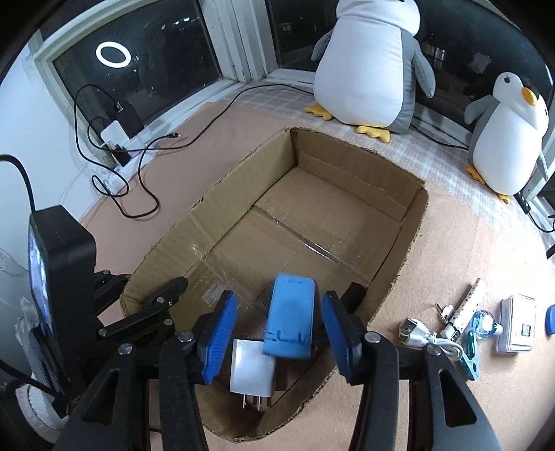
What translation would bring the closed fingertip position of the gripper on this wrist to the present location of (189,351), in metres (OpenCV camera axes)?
(-0.036, 0.007, -0.059)

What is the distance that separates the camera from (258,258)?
8.53 inches

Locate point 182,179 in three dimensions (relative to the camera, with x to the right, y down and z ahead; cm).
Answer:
(-15.0, -9.5, 30.2)

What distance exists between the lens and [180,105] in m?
0.412

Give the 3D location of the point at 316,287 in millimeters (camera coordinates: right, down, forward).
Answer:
(35, 43, 193)

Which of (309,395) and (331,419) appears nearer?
(309,395)

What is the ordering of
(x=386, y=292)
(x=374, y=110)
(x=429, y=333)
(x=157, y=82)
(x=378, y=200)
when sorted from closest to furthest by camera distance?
(x=386, y=292) < (x=429, y=333) < (x=378, y=200) < (x=374, y=110) < (x=157, y=82)

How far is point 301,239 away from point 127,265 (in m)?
0.238

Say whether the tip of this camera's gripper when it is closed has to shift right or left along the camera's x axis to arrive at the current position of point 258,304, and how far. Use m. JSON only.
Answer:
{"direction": "left", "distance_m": 0.020}

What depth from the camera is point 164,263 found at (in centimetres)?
18.7

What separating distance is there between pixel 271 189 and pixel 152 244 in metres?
0.175

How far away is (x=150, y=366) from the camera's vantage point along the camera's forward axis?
0.204ft

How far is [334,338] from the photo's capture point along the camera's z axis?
0.091 meters

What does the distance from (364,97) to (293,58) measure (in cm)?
31.3

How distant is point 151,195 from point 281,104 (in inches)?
11.98

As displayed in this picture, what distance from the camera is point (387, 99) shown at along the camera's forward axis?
0.776 ft

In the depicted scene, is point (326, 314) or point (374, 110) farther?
point (374, 110)

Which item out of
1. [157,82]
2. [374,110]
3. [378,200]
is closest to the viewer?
[378,200]

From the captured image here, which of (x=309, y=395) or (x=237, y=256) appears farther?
(x=237, y=256)

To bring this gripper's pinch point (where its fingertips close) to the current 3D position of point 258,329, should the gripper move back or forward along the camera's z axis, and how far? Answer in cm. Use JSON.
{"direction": "forward", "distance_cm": 5.2}

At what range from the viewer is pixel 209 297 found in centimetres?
20.3

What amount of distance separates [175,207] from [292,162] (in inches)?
6.78

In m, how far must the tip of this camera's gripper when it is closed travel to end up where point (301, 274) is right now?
0.076

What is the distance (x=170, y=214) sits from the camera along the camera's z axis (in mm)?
272

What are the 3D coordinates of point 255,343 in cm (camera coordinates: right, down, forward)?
(-1.9, 8.1, 15.4)

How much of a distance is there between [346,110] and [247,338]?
0.338 m

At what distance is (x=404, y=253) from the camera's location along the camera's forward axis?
0.456 feet
